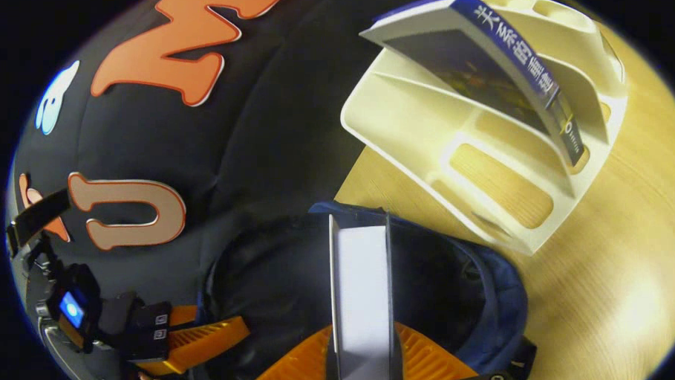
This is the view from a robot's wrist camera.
Need to know the nearer one: the surface at (333,150) or the surface at (392,68).
The surface at (392,68)
Which has the larger distance to the camera, the surface at (537,148) or the surface at (302,81)?
The surface at (302,81)
Which is farther from the spot the photo was taken from, the surface at (231,94) or the surface at (470,145)?
The surface at (231,94)
